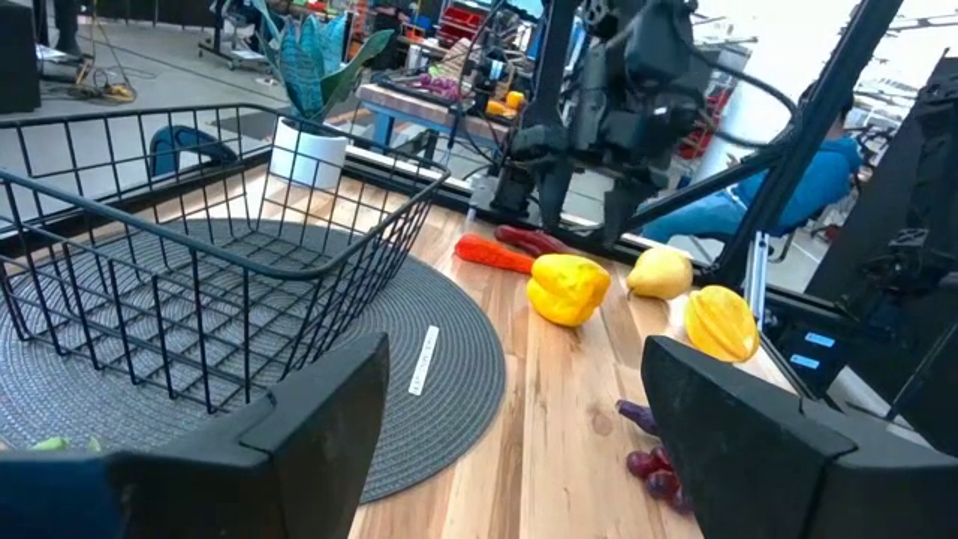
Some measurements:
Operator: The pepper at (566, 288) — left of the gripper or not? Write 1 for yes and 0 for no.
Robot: 0
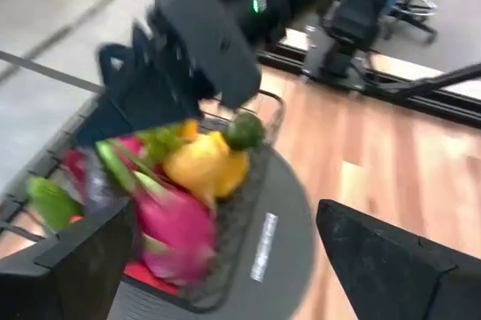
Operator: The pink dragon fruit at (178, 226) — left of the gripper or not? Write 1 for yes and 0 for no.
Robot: 1
